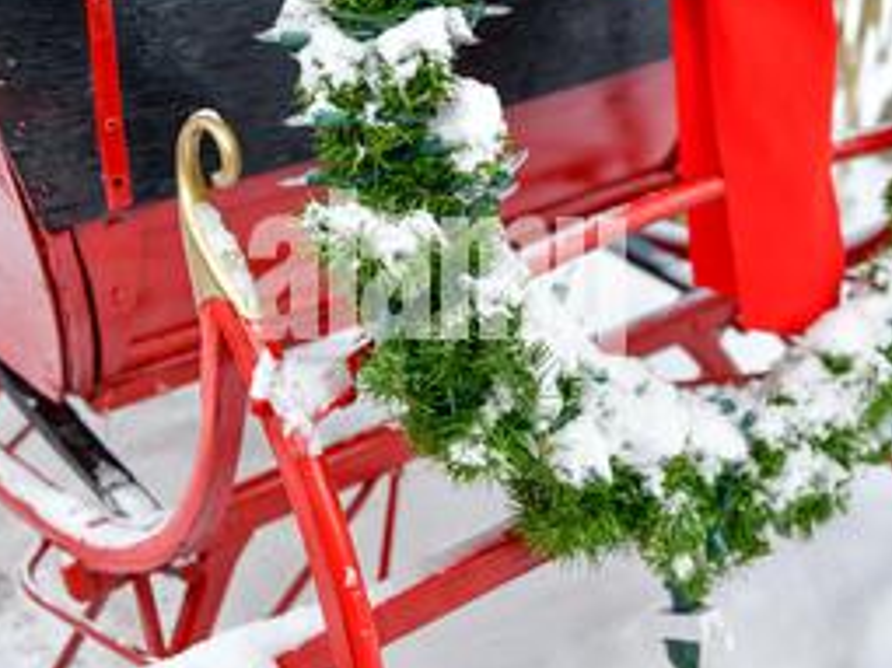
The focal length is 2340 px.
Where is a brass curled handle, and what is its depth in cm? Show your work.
Pixel: (208, 222)
Opposite edges: (201, 110), (243, 316)
Apparent span = √((243 - 201)² + (316 - 110)²) = 210 px
Real span ≈ 16.3 cm
Depth = focal length · real span / apparent span = 2340 · 16.3 / 210 = 181.6 cm
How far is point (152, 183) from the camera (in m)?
2.041
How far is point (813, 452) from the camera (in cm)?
199.1
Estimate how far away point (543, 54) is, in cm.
230.1
